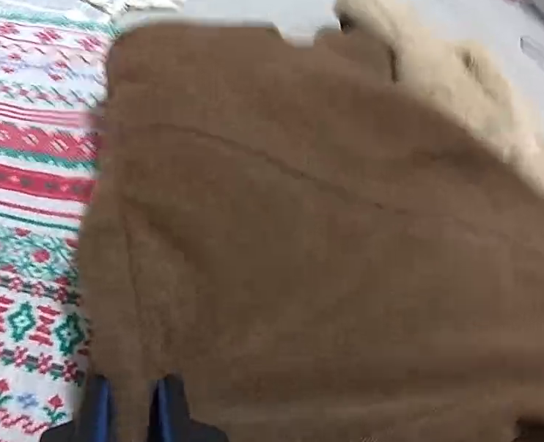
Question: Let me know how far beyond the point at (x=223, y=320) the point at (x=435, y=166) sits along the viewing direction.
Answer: about 10 cm

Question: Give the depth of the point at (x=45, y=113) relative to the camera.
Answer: about 18 cm

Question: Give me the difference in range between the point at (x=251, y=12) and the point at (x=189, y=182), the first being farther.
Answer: about 19 cm

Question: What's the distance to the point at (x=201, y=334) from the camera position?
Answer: about 13 cm

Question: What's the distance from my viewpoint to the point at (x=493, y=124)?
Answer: about 27 cm

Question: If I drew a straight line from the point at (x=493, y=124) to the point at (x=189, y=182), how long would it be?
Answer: about 22 cm

